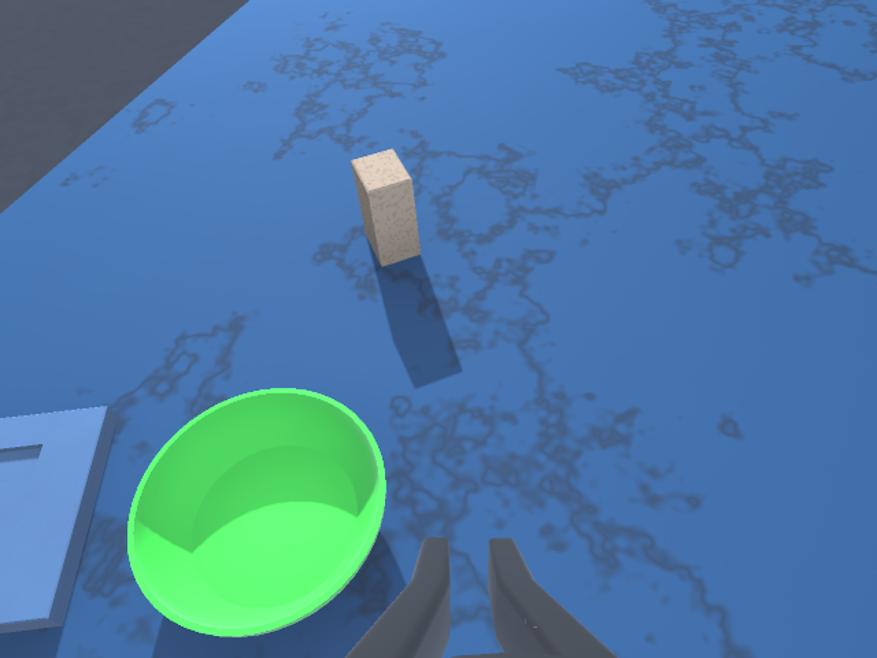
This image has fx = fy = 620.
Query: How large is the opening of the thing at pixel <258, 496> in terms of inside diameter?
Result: 3.4 in.
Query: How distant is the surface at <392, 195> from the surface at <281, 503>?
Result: 5.8 in.
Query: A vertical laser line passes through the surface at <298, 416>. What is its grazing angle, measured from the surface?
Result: 29°.
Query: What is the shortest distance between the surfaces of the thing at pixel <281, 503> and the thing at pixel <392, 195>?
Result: 3.8 in.
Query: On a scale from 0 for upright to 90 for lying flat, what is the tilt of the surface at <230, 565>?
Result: 90°.
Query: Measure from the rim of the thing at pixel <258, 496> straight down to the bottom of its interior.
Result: 0.9 in.
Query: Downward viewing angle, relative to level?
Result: 51°.
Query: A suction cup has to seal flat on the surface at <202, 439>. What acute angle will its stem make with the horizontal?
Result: 22°.
